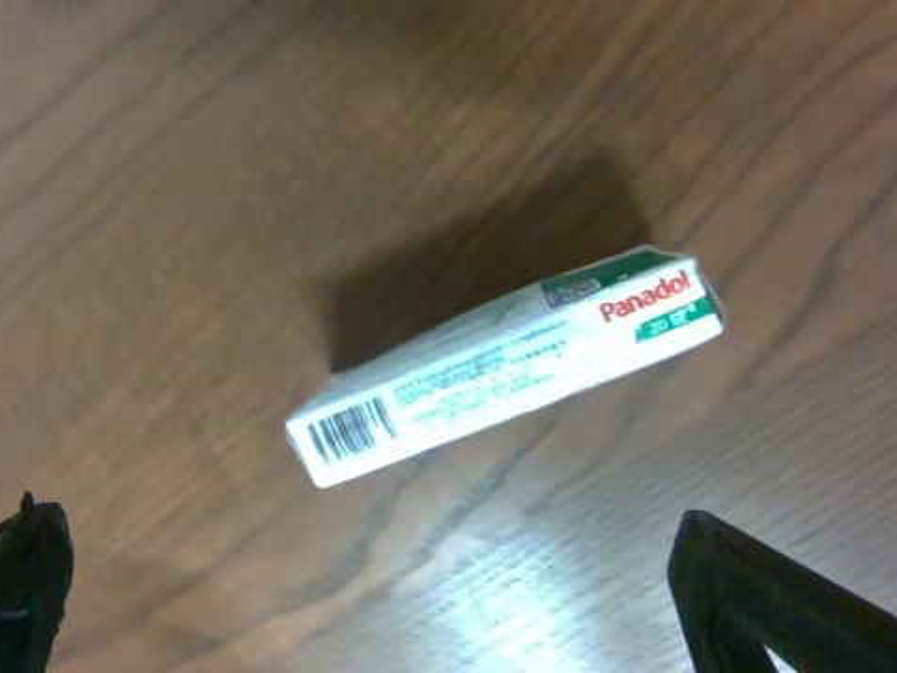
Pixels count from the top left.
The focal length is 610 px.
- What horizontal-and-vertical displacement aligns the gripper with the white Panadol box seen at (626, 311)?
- right 0.065 m / up 0.012 m
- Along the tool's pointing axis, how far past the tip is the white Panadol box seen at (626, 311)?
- 0.071 m
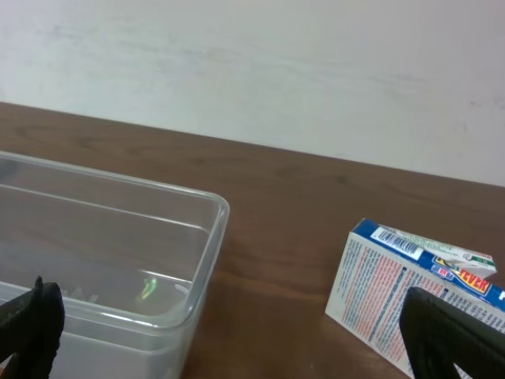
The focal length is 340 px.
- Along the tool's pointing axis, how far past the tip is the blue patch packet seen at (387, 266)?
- 0.126 m
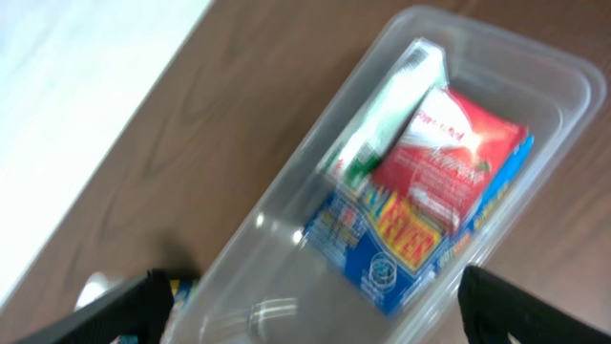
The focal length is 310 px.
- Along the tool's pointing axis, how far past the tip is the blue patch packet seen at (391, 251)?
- 0.122 m
